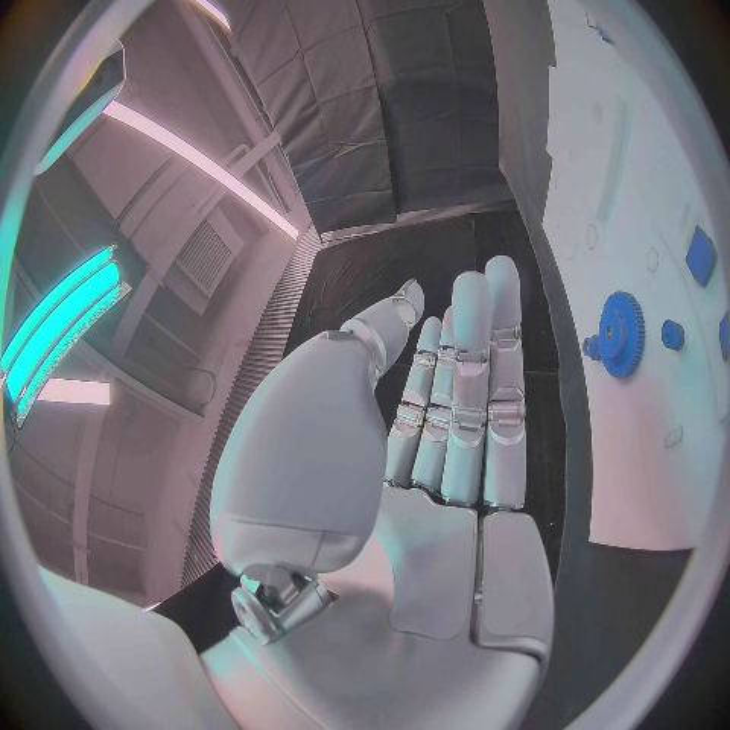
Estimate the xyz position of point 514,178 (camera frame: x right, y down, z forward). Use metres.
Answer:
(0.341, -0.352, 0.341)

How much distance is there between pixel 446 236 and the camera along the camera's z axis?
1079mm

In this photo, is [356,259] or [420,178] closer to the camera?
[420,178]

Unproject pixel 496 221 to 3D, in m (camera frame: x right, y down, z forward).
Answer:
(0.740, -0.676, 0.969)

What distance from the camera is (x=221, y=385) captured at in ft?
5.25

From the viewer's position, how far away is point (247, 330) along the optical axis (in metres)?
1.78

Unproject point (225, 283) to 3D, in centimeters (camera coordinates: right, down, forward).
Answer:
(-160.9, -74.7, 195.7)

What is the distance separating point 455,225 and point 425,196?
0.750 ft

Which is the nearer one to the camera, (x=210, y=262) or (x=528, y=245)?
(x=528, y=245)

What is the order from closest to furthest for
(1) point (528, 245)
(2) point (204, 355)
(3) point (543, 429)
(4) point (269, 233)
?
(3) point (543, 429)
(1) point (528, 245)
(2) point (204, 355)
(4) point (269, 233)

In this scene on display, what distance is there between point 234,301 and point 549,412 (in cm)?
252.6

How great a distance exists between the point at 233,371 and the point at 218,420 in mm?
374

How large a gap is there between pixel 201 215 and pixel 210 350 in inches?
40.72

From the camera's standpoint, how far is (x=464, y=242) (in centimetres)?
101.2

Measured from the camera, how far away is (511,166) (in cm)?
34.4

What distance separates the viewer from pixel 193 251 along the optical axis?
4.970 feet

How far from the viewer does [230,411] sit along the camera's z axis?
4.715 ft

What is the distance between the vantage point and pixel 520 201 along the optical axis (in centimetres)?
32.8

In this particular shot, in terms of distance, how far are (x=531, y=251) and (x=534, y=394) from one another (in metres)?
0.62

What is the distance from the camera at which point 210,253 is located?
1.72 meters

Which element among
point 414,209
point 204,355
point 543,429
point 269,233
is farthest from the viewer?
point 269,233

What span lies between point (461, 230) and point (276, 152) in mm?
2446
